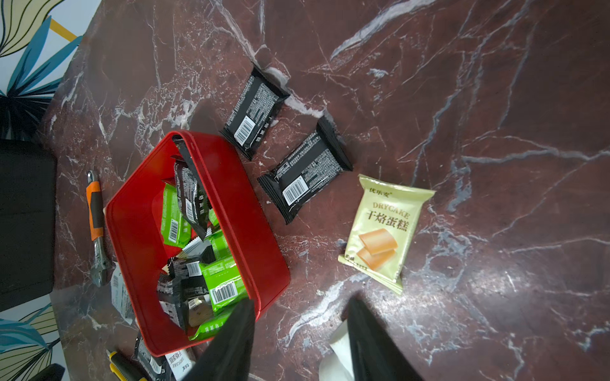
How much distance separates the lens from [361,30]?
0.180 m

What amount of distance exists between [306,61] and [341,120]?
0.064m

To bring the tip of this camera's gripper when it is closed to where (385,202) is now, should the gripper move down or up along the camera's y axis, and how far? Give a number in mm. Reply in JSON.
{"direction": "up", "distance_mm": 40}

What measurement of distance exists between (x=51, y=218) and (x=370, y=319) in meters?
0.732

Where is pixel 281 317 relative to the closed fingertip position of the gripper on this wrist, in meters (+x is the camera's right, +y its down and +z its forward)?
(-0.020, 0.083, 0.141)

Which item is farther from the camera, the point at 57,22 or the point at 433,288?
the point at 57,22

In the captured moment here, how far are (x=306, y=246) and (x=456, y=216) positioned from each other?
129 mm

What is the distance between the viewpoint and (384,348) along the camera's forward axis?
0.215ft

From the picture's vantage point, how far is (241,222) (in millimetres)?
203

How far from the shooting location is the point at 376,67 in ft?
0.582

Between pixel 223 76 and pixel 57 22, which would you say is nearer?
pixel 223 76

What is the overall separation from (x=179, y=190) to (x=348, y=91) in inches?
8.09

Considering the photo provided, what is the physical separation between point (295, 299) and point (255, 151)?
15.3 centimetres

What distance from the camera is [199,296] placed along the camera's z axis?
0.245 meters

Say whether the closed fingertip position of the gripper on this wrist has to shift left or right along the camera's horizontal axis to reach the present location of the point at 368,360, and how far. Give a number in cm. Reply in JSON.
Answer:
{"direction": "right", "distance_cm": 2.2}

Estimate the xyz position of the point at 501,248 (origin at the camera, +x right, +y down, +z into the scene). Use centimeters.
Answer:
(14.2, 4.0, 15.0)

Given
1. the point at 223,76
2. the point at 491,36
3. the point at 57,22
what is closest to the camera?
the point at 491,36

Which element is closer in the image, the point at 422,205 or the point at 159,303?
the point at 422,205

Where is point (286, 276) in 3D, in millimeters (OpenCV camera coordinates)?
(-13, 86, 222)

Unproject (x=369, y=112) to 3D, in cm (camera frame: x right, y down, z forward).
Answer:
(5.9, -6.0, 18.2)

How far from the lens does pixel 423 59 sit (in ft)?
0.533

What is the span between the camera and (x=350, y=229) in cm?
19.7

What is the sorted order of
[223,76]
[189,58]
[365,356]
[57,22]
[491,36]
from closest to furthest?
[365,356]
[491,36]
[223,76]
[189,58]
[57,22]

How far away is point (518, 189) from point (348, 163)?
114 mm

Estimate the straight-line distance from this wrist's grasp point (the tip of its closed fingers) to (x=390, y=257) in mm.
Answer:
103

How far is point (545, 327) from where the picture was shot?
0.143 meters

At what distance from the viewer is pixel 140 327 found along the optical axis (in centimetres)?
25.4
